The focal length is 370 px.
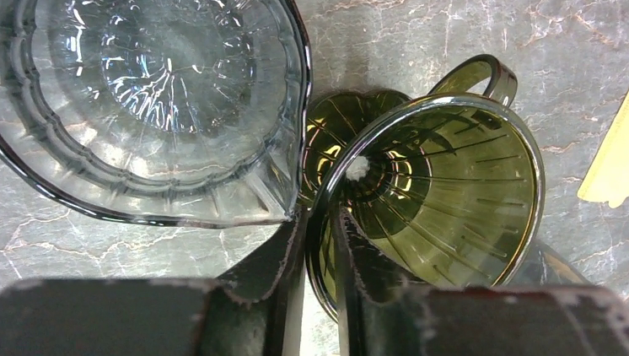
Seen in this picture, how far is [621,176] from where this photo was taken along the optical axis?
28.6 centimetres

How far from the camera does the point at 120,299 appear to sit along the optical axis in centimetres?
3.3

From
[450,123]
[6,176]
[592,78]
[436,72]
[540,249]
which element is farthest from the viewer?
[540,249]

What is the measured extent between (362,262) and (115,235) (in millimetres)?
153

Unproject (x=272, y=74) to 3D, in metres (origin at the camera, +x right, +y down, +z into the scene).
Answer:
(-0.020, -0.049, 0.172)

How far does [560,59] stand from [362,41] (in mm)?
143

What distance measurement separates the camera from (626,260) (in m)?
0.326

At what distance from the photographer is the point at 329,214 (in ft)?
0.421

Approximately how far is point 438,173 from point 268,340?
14.2 cm

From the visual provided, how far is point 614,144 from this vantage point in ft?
0.892

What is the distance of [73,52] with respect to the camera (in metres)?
0.151

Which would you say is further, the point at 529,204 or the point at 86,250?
the point at 86,250

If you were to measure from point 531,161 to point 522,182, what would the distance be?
1.1 cm

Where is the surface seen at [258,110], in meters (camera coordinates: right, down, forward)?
(-0.028, -0.034, 0.183)

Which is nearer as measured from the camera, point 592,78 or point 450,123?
point 450,123

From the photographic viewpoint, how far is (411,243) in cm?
17.9

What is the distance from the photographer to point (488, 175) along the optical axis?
15.8 cm
